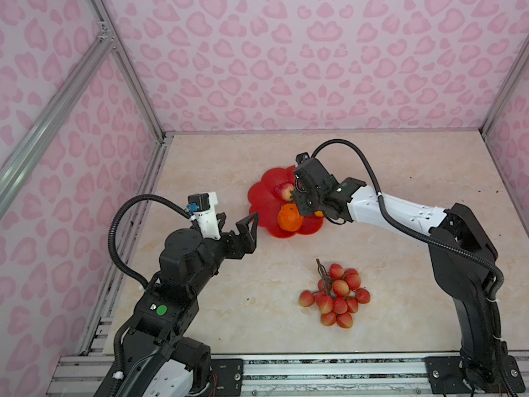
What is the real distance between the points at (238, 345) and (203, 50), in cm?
81.0
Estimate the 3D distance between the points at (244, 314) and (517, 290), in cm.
69.1
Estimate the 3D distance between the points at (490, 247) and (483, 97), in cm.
77.8
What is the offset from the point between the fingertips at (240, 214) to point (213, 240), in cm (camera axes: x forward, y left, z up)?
-10.2, 3.3, -3.3
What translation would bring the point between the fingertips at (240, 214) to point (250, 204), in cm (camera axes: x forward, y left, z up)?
24.3, 1.7, -1.0
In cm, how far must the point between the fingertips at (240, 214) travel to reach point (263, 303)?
26.3
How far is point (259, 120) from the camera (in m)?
1.232
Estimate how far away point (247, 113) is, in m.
1.209
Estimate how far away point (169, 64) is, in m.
1.060
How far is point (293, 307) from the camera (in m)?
0.850
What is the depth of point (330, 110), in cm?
120.8
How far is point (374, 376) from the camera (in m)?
0.757
